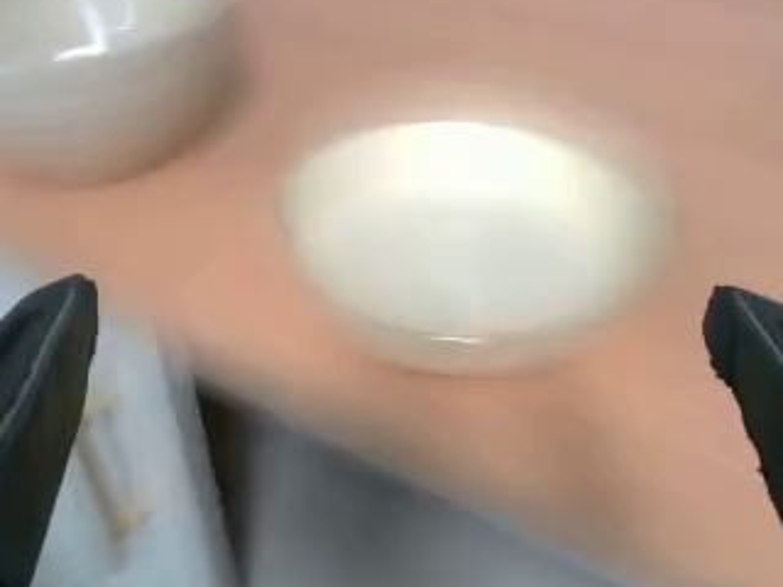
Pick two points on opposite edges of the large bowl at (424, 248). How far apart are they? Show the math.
Physical size ≈ 12.6 cm
Edge pixels: (292, 248), (661, 248)
Apparent size = 661 − 292 = 369 px
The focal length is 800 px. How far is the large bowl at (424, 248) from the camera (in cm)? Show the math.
Depth = focal length × physical size / apparent size = 800 × 12.6 / 369 = 27.3 cm
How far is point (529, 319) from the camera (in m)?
0.245
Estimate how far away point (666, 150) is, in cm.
32.2
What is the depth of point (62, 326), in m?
0.107
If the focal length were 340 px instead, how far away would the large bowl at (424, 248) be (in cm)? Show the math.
Depth = focal length × physical size / apparent size = 340 × 12.6 / 369 = 11.6 cm
